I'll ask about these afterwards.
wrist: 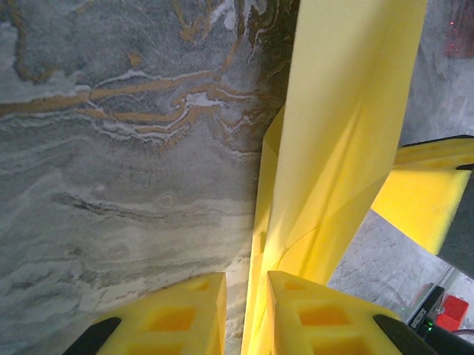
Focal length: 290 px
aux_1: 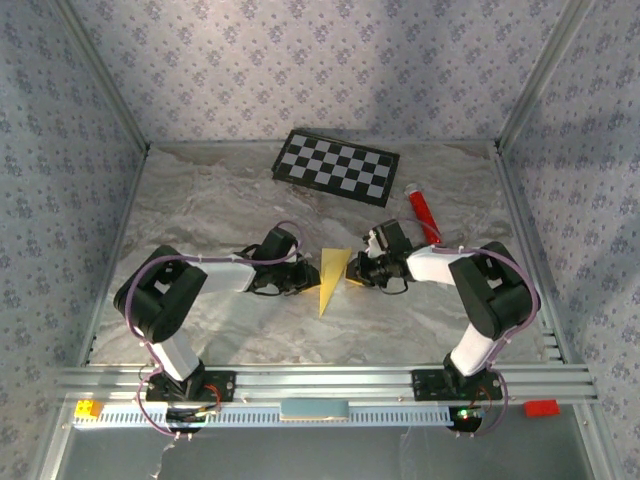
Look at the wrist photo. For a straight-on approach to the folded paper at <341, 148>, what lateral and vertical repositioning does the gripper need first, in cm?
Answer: Right 3.9 cm, up 3.1 cm.
